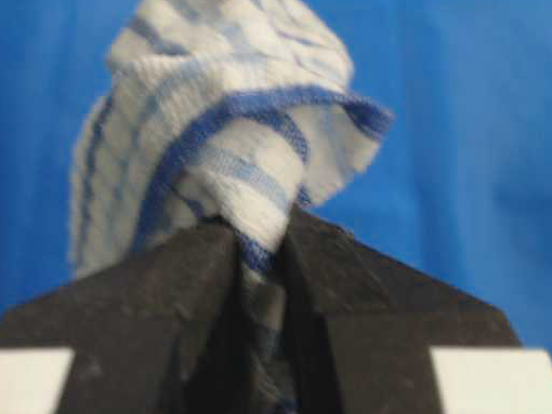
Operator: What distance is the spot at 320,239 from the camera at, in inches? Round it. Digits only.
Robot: 5
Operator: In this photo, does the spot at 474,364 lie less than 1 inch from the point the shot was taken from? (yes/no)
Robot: No.
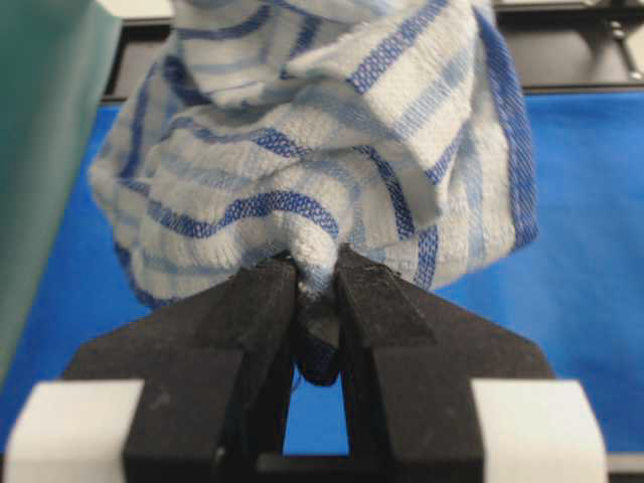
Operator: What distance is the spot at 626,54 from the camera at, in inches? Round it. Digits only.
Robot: 30
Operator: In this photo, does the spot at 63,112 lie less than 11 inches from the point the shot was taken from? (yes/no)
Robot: No.
